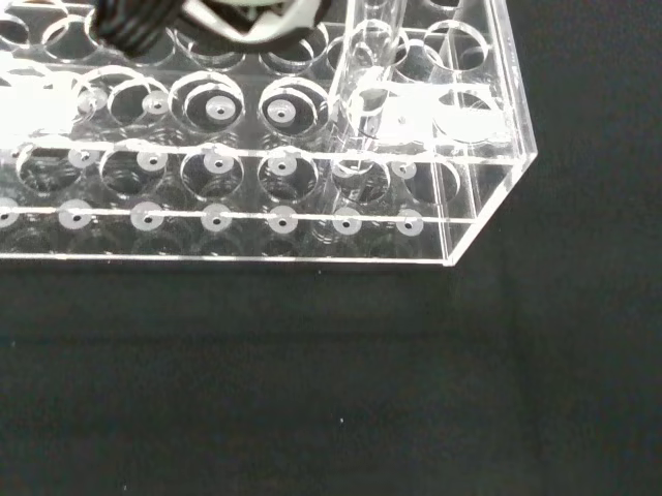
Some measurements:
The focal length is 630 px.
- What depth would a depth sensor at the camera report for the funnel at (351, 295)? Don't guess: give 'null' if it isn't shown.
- null
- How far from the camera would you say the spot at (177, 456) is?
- 19.8 centimeters.
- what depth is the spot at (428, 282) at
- 23.6 centimeters.
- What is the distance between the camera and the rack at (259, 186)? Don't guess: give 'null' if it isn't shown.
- 20.5 centimeters.
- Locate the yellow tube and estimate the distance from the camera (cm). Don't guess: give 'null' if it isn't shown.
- null
